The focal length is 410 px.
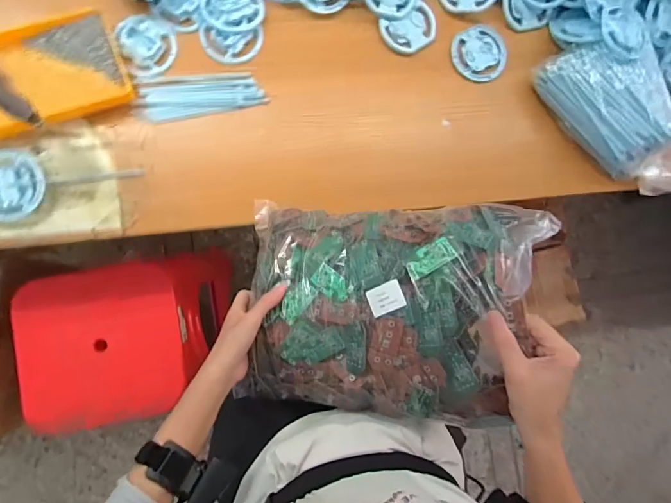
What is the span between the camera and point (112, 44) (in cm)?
65.3

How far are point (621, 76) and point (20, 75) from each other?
38.82 inches

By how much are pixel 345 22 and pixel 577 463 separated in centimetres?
168.8

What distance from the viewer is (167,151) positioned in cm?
74.4

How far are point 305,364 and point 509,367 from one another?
0.222 meters

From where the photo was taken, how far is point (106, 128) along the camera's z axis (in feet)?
2.164

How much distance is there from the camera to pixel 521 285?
0.402m

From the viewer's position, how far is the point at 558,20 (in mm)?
772

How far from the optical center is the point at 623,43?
2.314 ft

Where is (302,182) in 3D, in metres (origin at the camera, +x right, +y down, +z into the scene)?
(-0.066, -0.137, 0.810)

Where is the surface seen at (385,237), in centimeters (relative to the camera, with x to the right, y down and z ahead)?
(5.9, -1.6, 47.7)

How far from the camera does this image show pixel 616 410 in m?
1.632

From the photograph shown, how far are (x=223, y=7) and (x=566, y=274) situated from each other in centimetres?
115.3

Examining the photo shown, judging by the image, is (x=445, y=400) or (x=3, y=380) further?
(x=3, y=380)

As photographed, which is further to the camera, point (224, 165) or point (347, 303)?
point (224, 165)

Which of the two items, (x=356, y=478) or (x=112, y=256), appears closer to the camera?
(x=356, y=478)

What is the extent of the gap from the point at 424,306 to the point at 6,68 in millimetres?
699

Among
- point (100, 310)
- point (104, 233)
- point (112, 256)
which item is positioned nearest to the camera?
point (104, 233)

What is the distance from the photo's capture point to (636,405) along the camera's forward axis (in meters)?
1.660

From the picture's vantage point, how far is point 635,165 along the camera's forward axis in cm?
74.3

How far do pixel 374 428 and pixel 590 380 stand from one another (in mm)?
1512

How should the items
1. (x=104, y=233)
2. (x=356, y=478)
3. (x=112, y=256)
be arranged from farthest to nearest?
(x=112, y=256)
(x=104, y=233)
(x=356, y=478)

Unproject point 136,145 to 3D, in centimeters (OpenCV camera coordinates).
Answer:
(-32.3, -17.3, 66.1)
